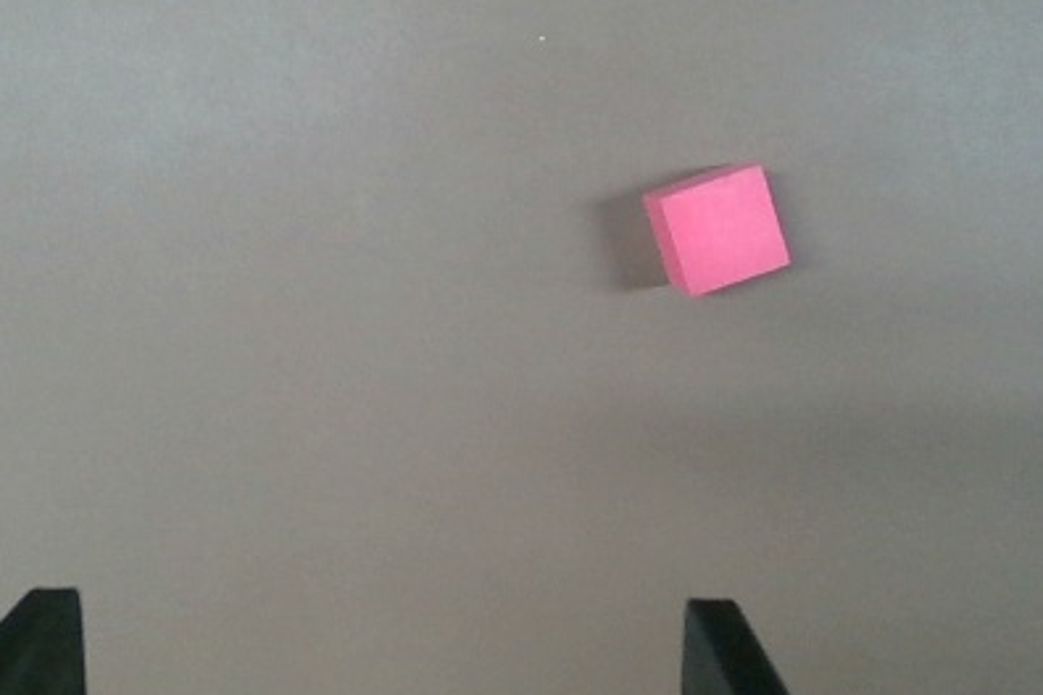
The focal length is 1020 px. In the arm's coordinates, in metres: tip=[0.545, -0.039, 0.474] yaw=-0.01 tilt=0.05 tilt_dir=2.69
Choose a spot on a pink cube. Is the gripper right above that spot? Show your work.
Pink cube: pixel (712, 219)
Going straight down, the gripper lands at: (464, 318)
Offset right in the picture ≈ 0.142 m
Offset up in the picture ≈ 0.059 m
Picture right, in the arm's axes = (cos(yaw), sin(yaw)) = (cos(-0.01), sin(-0.01)) = (1.000, -0.010)
Picture up, in the arm's axes = (-sin(yaw), cos(yaw)) = (0.010, 1.000)
Move = offset right × picture right + offset up × picture up = 0.142 × (1.000, -0.010) + 0.059 × (0.010, 1.000) = (0.143, 0.058) m
Target = tip + move = (0.545, -0.039) + (0.143, 0.058) = (0.688, 0.019) m
Length of the move = √(0.143² + 0.058²) = 0.154 m
Lined up (within 0.02 m)? 0.154 ≥ 0.02, so no
